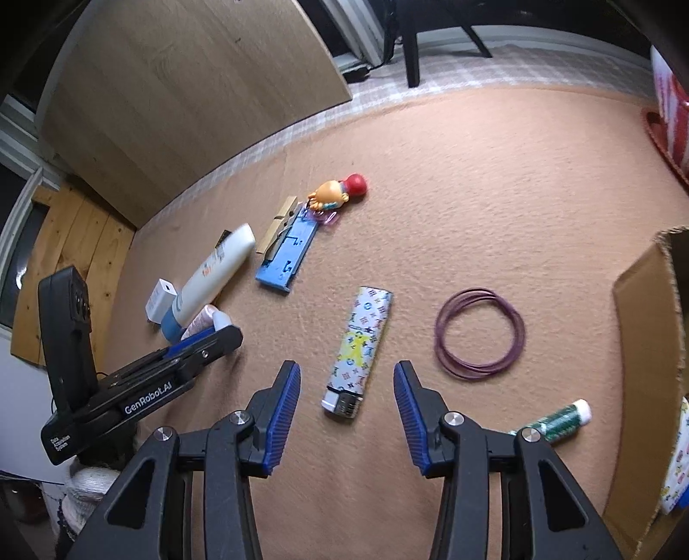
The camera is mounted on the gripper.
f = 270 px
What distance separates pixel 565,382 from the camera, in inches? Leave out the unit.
4.2
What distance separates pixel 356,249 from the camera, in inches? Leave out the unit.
7.6
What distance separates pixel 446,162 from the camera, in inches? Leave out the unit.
7.2
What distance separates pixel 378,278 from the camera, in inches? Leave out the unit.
7.0
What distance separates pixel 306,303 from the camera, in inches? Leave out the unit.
7.8
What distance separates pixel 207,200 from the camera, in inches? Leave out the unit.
13.0
